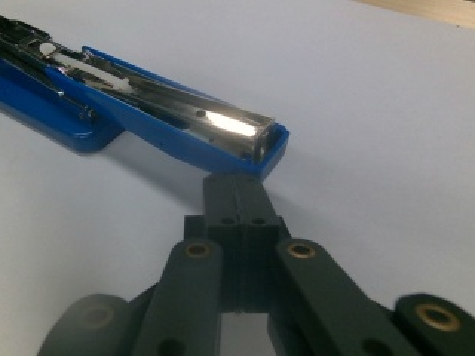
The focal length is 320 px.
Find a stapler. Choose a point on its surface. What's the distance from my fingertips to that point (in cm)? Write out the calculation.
Where the fingertips would meet: pixel (225, 196), depth ~ 11.2 cm
Stapler: pixel (79, 94), depth ~ 14.8 cm
Forward = object depth - fingertip depth = 14.8 - 11.2 = 3.6 cm
Right of the fingertips ~ -6.4 cm
Down from the fingertips ~ -4.5 cm
Straight-line distance = sqrt(forward**2 + right**2 + down**2) = sqrt(3.6**2 + (-6.4)**2 + (-4.5)**2) = 8.6 cm
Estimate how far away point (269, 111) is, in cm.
17.4
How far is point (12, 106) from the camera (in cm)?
17.0
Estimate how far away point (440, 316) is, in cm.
5.2
